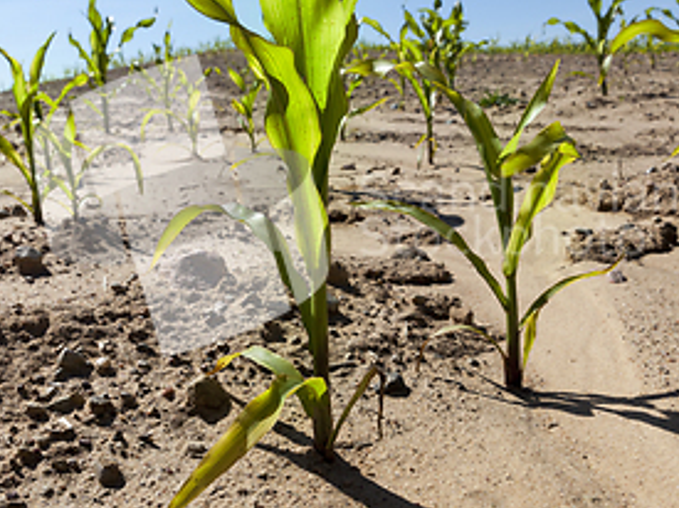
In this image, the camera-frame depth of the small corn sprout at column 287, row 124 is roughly 33.5 cm.
